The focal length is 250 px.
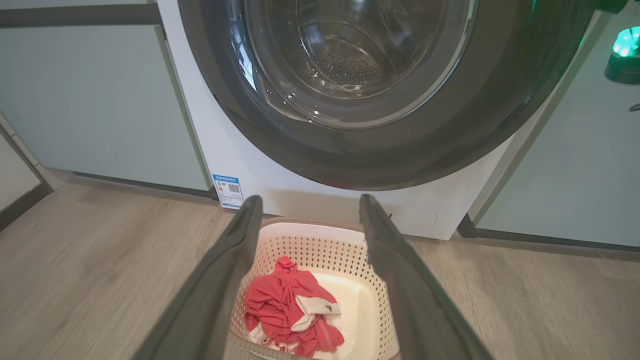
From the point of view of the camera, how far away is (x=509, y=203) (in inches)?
19.99

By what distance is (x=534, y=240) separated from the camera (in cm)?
58.6

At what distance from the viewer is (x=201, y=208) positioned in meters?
0.722

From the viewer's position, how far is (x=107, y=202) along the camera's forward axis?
73.9 cm

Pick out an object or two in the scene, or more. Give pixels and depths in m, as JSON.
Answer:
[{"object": "washing machine door", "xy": [449, 145], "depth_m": 0.387}, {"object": "clothes", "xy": [284, 300], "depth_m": 0.409}]

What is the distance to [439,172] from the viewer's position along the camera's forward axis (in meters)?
0.411

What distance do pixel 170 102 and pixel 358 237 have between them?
462 mm

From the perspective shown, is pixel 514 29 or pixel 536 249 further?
pixel 536 249

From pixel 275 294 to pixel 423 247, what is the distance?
0.407 metres

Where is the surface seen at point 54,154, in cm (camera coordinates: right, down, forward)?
(-75.9, -5.6, 67.2)

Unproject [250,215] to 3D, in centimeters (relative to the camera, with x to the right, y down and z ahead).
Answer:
(-2.5, 1.5, 9.0)

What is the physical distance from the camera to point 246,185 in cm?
60.8

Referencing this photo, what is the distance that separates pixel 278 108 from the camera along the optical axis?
438mm

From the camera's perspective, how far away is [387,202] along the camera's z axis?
0.559 metres

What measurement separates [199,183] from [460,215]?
63.5 centimetres

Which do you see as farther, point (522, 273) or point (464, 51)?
point (522, 273)

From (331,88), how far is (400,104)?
4.78 inches

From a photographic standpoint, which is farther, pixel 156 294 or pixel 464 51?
pixel 156 294
